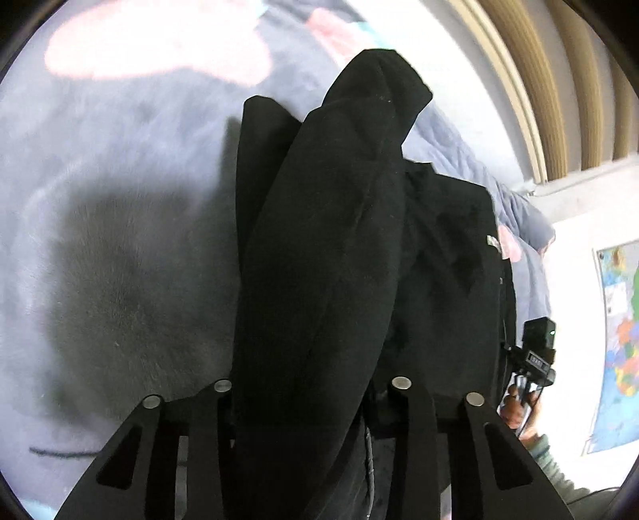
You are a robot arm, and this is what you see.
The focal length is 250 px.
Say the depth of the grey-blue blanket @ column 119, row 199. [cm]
9.7cm
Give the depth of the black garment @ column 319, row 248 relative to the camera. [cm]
8.7cm
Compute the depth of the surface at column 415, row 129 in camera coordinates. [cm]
37.7cm
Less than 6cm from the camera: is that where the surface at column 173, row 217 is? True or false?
false
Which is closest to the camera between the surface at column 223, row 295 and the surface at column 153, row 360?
the surface at column 153, row 360
